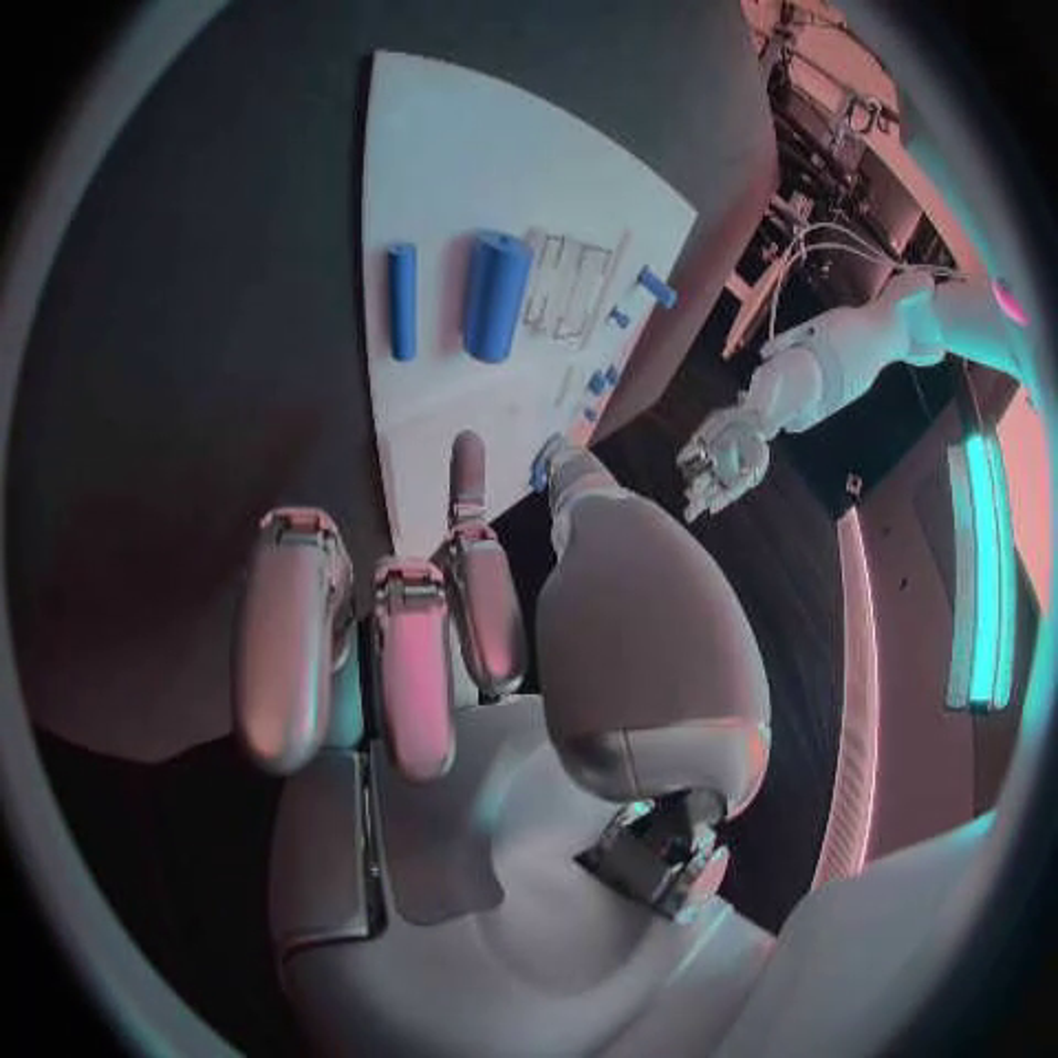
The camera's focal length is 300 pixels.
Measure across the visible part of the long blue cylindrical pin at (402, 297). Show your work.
True size ≈ 5.0 cm
Edge pixels: (402, 243), (402, 360)
Apparent size = 360 − 243 = 117 px
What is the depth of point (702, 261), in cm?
35.6
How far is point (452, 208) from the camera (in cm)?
11.7
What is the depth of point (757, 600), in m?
1.08
